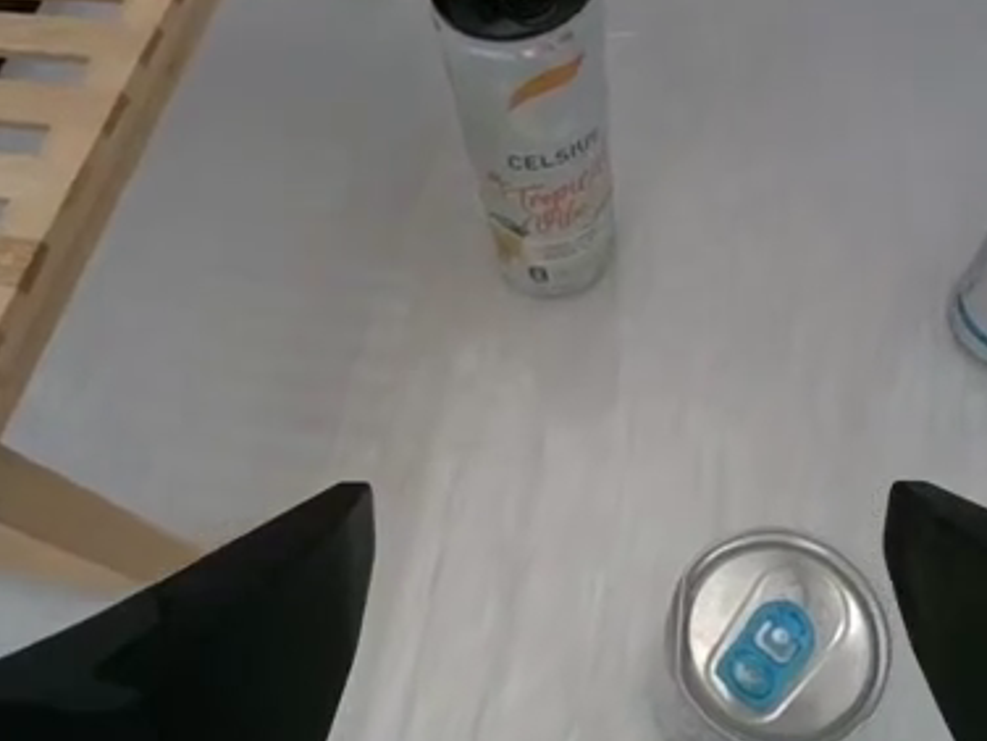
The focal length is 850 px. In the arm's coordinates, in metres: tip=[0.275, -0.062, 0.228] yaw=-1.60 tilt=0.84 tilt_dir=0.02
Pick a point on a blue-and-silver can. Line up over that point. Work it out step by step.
Blue-and-silver can: at (778, 645)
Going straight down, the gripper lands at: (615, 717)
Offset right in the picture ≈ 0.037 m
Offset up in the picture ≈ 0.001 m
Picture right, in the arm's axes = (cos(yaw), sin(yaw)) = (cos(-1.60), sin(-1.60)) = (-0.029, -1.000)
Picture up, in the arm's axes = (-sin(yaw), cos(yaw)) = (1.000, -0.029)
Move = offset right * picture right + offset up * picture up = 0.037 * (-0.029, -1.000) + 0.001 * (1.000, -0.029) = (0.000, -0.037) m
Target = tip + move = (0.275, -0.062) + (0.000, -0.037) = (0.275, -0.099) m
Length of the move = sqrt(0.000^2 + (-0.037)^2) = 0.037 m
Lined up before moving (within 0.02 m)? 0.037 >= 0.02, so no
